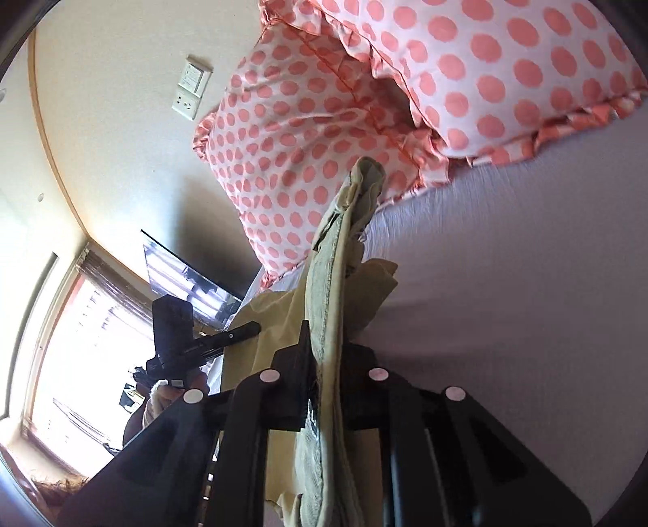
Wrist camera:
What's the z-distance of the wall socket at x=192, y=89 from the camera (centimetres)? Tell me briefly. The distance between the lens and the wall socket at x=192, y=89 is 42.5 cm.
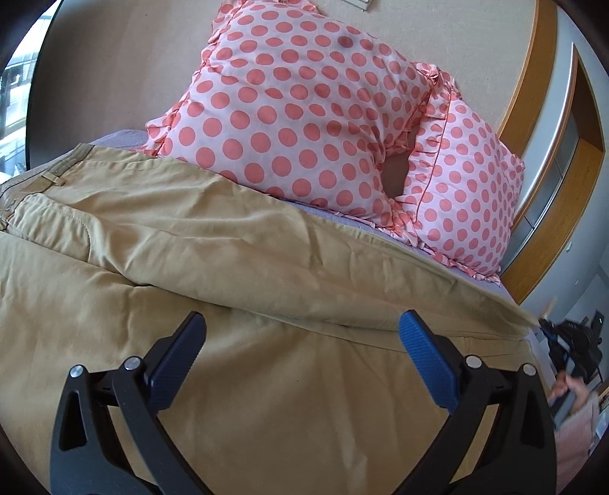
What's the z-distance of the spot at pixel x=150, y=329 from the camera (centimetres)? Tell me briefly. The distance between the lens and the spot at pixel x=150, y=329 is 11.2 cm.
